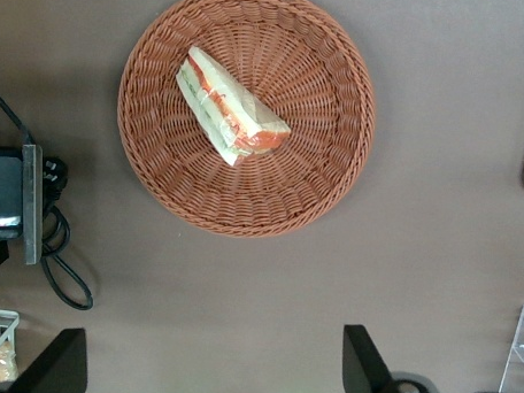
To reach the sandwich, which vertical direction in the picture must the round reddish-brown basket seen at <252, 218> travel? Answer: up
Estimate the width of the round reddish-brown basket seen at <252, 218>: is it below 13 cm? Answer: no
